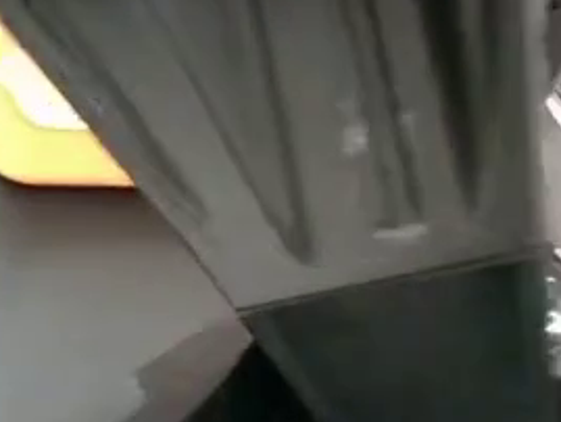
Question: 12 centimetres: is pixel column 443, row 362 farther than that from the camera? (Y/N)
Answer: N

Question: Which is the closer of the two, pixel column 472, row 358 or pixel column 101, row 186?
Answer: pixel column 472, row 358

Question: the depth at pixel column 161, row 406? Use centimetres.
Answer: 7.0

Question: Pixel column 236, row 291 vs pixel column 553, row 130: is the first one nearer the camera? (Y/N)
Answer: Y

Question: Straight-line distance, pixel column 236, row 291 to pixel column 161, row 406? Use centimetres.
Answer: 1.6

